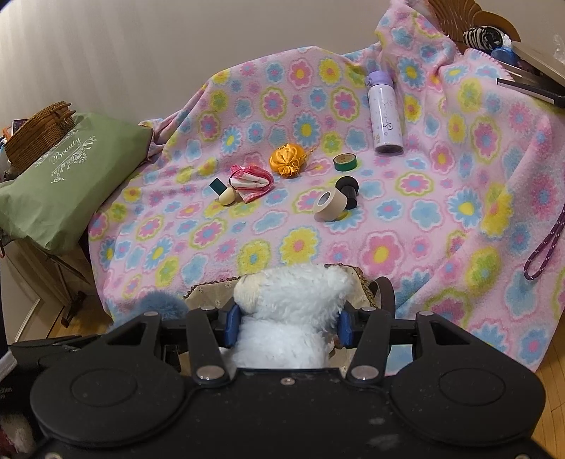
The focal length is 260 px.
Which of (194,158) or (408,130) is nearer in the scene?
(408,130)

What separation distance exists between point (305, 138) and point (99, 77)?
0.715 m

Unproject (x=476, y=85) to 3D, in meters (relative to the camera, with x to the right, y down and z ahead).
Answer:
(0.275, -0.216, 0.268)

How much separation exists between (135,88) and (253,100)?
15.89 inches

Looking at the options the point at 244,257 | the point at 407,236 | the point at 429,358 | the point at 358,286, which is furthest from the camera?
the point at 244,257

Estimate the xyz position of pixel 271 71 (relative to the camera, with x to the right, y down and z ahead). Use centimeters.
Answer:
(-4.2, -37.9, 53.7)

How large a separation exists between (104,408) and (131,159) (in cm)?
73.0

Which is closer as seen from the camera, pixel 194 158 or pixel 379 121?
pixel 379 121

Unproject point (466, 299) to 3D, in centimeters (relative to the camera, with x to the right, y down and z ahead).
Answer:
(20.4, 7.6, 24.7)

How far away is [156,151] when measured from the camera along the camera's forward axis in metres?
0.680

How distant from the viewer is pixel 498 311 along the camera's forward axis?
0.750 feet

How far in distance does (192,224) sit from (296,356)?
0.440 meters

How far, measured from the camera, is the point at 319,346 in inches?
3.78

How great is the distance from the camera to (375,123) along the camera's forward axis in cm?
50.0

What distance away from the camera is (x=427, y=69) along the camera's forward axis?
1.364ft

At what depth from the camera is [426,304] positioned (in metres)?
0.268

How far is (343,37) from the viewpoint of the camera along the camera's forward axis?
49.8 centimetres

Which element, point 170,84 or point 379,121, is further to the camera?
point 170,84

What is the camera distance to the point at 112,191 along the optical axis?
1.841ft

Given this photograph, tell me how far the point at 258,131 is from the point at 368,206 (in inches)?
13.47

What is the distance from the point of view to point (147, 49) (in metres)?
0.536

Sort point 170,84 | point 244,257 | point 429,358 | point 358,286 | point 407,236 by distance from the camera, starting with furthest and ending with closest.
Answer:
1. point 170,84
2. point 244,257
3. point 407,236
4. point 358,286
5. point 429,358

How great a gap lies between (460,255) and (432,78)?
379mm
